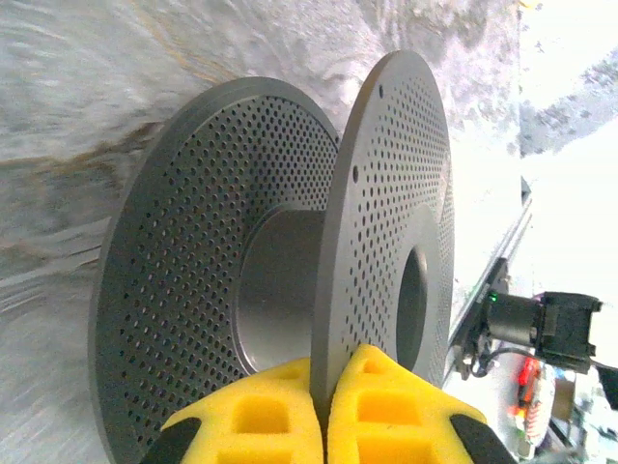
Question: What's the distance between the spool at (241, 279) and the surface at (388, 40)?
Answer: About 0.219 m

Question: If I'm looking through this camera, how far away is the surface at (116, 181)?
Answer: About 0.143 m

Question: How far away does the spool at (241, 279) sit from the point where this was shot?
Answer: About 0.164 m

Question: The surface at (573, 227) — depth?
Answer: About 0.699 m

